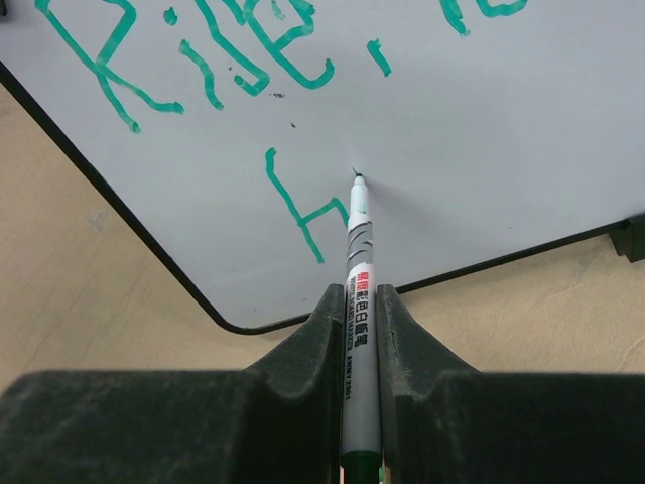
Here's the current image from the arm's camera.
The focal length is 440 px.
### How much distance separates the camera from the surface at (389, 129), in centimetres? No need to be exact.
Roughly 19 centimetres.

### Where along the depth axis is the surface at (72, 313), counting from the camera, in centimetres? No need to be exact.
Approximately 33 centimetres.

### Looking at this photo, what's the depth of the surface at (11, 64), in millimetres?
The surface at (11, 64) sits about 167 millimetres away.

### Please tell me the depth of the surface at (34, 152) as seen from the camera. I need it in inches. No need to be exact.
I'd estimate 14 inches.

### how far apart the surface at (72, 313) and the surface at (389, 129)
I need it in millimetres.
Roughly 270 millimetres in a straight line.

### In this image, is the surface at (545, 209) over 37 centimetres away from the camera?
no

